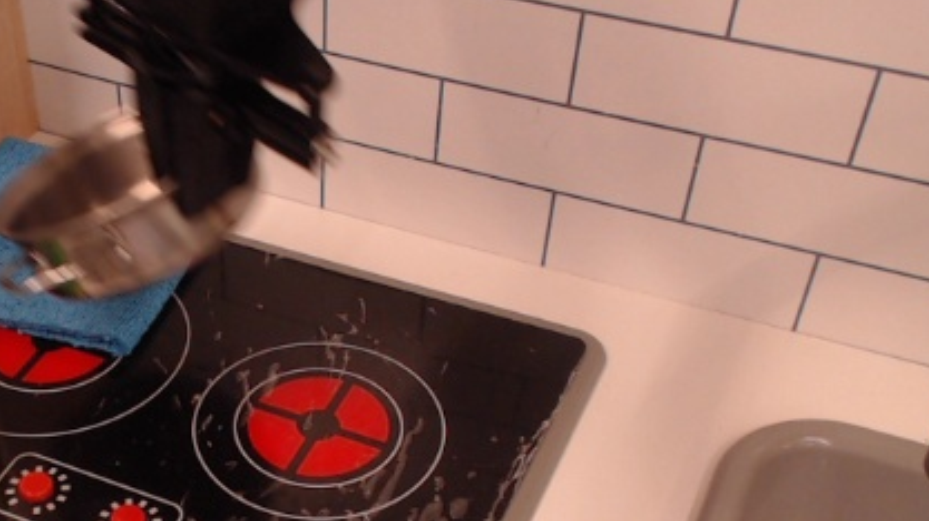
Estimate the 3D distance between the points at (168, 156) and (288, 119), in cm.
5.5
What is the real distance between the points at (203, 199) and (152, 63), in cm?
4.5
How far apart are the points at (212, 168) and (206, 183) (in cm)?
0.8
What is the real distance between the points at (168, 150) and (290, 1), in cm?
6.2
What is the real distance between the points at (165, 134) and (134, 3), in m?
0.04
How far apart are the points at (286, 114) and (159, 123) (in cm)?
4.7
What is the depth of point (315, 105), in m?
0.39
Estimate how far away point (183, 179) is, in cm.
44.9
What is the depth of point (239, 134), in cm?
41.6
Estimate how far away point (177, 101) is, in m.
0.42
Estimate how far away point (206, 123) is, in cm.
40.5
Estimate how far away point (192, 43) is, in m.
0.39
